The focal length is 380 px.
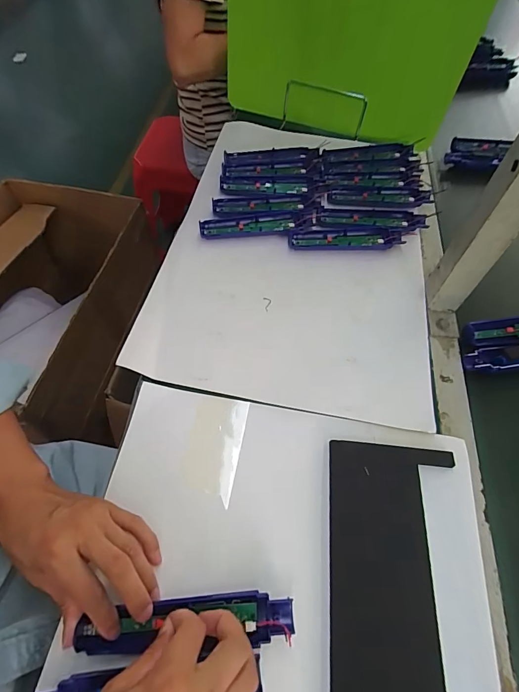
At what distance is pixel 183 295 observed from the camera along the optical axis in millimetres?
497

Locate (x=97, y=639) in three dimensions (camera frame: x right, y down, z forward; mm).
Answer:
(-130, 237, 302)

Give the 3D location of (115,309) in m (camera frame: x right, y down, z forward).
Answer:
(-0.321, -0.081, 0.838)

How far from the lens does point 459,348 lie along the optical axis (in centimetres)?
49.8

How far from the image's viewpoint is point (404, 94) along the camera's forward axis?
105.5 centimetres

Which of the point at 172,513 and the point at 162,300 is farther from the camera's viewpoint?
the point at 162,300

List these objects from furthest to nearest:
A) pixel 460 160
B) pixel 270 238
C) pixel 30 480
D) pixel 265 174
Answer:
pixel 460 160
pixel 265 174
pixel 270 238
pixel 30 480

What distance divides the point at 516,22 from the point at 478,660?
171.9 cm

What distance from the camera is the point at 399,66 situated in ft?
3.31

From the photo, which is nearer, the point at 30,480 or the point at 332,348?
the point at 30,480

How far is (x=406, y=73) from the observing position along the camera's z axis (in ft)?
3.32

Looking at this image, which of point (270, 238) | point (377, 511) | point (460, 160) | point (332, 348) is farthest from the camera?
point (460, 160)

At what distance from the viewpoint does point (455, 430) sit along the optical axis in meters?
0.44

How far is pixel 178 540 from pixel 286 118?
0.78 m

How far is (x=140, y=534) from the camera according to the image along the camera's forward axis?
1.103 feet

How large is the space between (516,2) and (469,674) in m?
1.70

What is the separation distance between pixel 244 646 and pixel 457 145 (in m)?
0.88

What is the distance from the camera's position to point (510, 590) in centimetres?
46.3

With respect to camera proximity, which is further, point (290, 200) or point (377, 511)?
point (290, 200)

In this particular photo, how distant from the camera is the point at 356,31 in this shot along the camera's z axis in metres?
0.85

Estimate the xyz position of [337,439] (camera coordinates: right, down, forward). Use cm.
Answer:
(8.6, 10.2, 41.0)

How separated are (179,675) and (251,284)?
0.41 m

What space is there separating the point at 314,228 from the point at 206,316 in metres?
0.22
